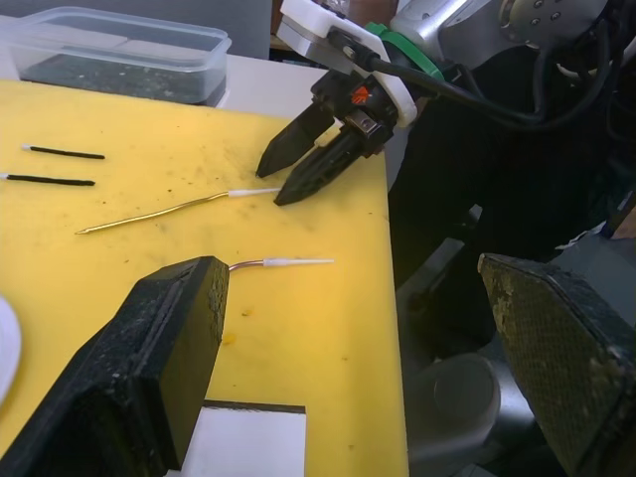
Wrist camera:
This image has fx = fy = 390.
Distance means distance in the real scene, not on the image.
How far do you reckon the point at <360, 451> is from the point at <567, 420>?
Somewhere around 10.8 cm.
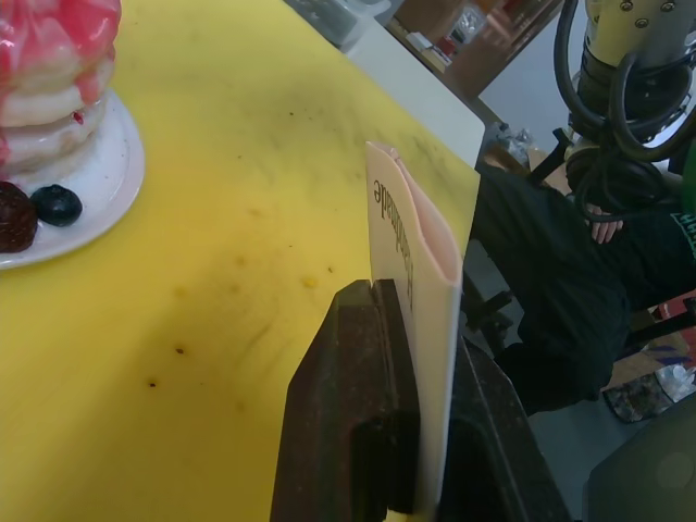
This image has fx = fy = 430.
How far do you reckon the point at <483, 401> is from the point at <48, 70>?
Somewhere around 13.6 cm.
